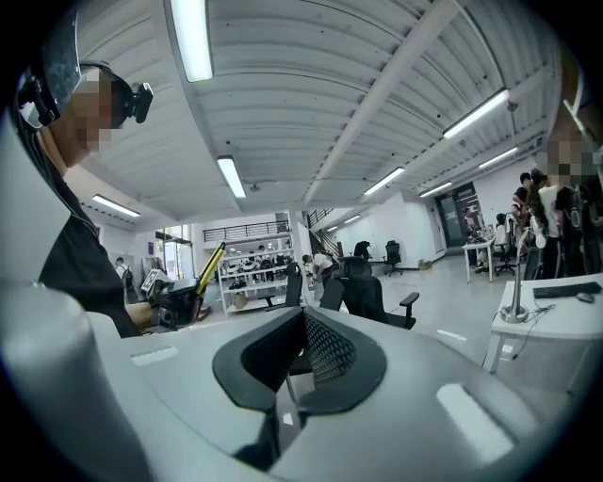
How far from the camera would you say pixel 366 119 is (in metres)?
1.38

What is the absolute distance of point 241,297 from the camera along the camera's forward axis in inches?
121.38

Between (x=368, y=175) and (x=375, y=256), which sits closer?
(x=368, y=175)

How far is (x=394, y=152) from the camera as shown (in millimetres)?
2303

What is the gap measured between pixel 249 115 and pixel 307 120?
28.72 inches

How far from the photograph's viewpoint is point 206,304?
11.024ft

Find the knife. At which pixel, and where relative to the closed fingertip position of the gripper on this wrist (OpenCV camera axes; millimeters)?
(210,266), offset (-214, 20, 189)

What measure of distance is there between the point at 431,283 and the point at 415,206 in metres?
2.70

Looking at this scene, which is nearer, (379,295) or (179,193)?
(379,295)

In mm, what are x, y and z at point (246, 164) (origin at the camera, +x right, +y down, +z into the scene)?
(-996, -1229, 2191)

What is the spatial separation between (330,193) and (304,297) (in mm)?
2959

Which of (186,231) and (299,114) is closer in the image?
(299,114)

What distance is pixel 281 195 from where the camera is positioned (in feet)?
12.12

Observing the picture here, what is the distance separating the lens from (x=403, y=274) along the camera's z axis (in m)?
4.02

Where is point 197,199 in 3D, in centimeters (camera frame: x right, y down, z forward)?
(-253.8, -87.1, 285.3)

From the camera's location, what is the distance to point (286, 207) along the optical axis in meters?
4.14

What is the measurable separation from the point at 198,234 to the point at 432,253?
8850 mm

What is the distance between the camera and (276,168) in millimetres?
2486
